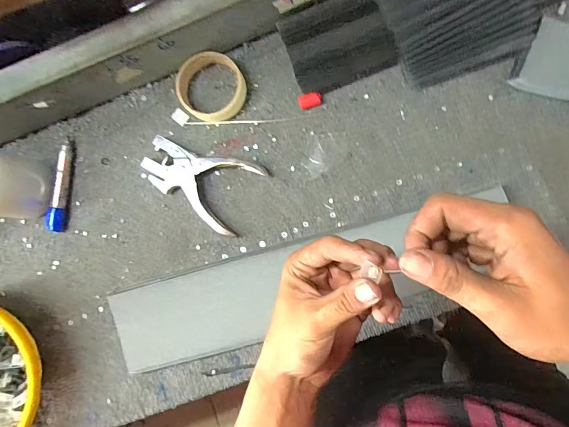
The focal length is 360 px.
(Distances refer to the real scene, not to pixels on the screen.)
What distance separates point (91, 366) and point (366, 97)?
1.656 feet

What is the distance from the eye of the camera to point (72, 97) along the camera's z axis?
0.493 metres

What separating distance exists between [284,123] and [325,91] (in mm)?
67

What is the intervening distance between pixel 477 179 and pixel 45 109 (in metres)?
0.553

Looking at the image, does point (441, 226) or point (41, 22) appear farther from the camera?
point (41, 22)

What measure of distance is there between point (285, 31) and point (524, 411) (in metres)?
0.454

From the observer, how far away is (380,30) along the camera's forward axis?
16.43 inches

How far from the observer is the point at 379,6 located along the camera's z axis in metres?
0.415

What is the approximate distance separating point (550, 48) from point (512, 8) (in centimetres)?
7.1

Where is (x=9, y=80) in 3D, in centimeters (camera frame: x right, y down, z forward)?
(-31.1, -15.2, 44.5)

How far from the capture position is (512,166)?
417mm

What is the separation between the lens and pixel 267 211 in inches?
18.63

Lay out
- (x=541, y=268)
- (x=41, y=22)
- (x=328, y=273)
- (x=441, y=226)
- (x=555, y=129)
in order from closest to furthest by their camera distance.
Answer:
1. (x=541, y=268)
2. (x=441, y=226)
3. (x=328, y=273)
4. (x=555, y=129)
5. (x=41, y=22)

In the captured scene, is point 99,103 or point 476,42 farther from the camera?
point 99,103

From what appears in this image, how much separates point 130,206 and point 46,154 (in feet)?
0.469

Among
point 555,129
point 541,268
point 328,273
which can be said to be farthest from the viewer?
point 555,129

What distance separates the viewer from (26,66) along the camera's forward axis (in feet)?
1.449

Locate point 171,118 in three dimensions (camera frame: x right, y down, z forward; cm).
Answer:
(-15.0, -12.8, 50.3)

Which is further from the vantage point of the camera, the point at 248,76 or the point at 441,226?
the point at 248,76

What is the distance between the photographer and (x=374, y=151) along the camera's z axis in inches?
17.82

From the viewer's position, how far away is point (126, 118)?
513 mm

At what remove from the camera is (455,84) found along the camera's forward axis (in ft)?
1.431

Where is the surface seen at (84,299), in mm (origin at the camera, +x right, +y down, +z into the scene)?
(-261, 114, 504)
